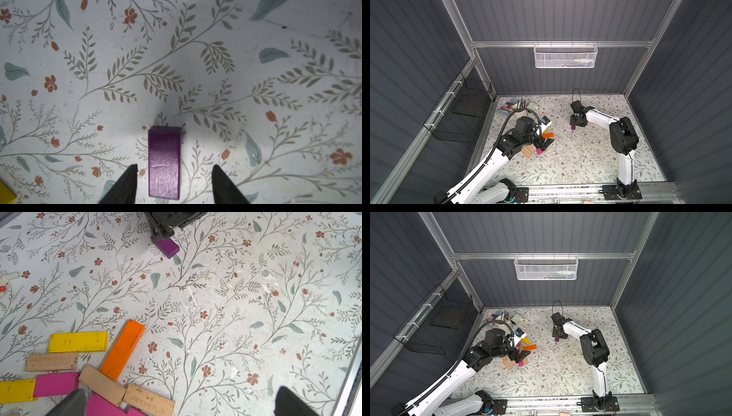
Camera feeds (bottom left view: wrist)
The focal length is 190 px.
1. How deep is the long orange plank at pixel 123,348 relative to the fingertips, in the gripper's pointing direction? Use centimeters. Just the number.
17.3
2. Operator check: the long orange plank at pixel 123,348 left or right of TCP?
left
